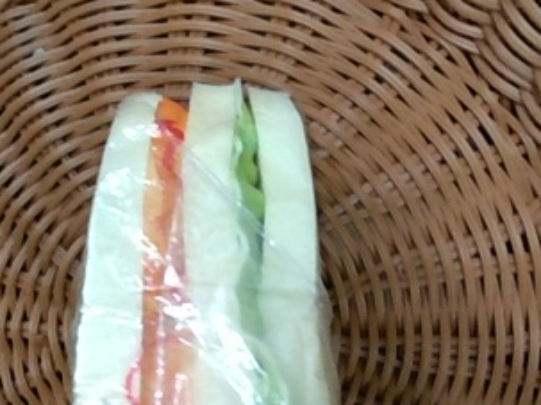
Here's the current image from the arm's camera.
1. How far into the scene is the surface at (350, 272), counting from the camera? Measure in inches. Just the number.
7.9
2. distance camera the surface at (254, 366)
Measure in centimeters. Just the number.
12.7
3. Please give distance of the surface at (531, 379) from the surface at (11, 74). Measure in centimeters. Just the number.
17.7
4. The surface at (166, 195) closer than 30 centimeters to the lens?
yes
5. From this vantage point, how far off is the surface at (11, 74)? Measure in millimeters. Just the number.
211
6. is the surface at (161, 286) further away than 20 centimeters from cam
no
